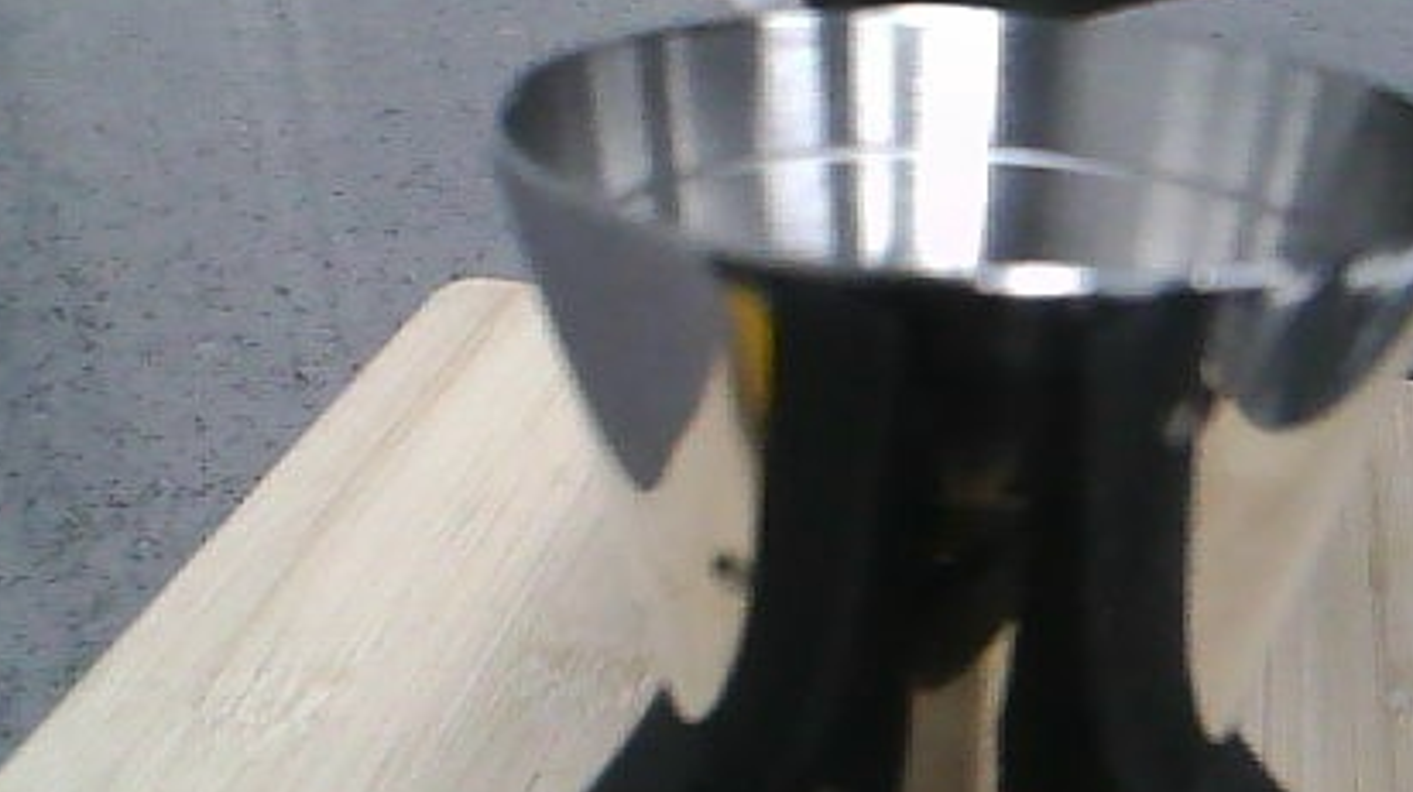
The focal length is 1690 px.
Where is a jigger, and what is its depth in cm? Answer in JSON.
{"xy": [989, 330], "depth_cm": 6.1}
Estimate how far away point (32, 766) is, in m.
0.223
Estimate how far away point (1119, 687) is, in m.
0.076
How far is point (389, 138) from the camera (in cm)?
43.6
